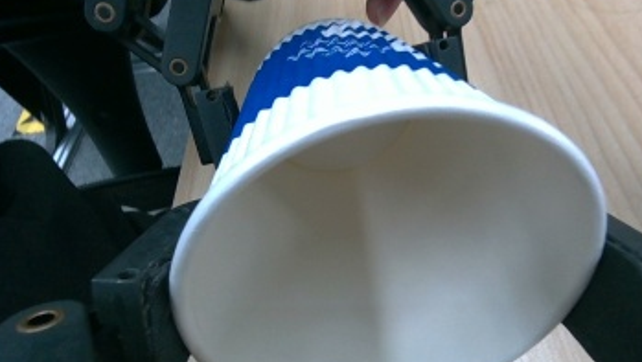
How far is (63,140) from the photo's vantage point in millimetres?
1175

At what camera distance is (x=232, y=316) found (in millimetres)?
75

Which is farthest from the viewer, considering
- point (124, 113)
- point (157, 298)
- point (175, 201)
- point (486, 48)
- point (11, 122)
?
point (11, 122)

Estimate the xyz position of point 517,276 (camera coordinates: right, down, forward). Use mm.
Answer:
(40, 19, 78)

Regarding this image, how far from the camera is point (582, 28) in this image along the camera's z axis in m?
0.243

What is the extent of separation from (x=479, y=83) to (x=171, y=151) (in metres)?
0.993

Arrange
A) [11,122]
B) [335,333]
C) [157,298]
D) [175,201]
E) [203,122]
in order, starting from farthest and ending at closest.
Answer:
[11,122]
[175,201]
[203,122]
[335,333]
[157,298]

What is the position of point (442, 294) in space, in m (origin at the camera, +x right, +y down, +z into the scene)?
(0.028, 0.026, 0.088)

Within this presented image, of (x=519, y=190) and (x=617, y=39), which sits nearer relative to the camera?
(x=519, y=190)

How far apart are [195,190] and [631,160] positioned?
0.714 ft

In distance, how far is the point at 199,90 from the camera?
12.0cm

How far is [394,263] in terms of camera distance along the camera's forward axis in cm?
9.5

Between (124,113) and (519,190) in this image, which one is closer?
(519,190)

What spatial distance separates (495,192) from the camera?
0.078 meters

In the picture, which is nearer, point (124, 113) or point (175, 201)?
point (175, 201)

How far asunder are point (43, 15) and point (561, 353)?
0.395 m

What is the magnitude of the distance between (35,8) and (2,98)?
1307 millimetres

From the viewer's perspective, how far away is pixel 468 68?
0.237m

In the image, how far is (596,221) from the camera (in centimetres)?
6.2

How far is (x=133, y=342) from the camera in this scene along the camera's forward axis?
0.204ft

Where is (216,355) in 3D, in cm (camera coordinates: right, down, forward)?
(-1.8, 3.0, 6.9)

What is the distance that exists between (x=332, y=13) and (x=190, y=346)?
0.274 metres

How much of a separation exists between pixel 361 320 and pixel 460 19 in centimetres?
9.4
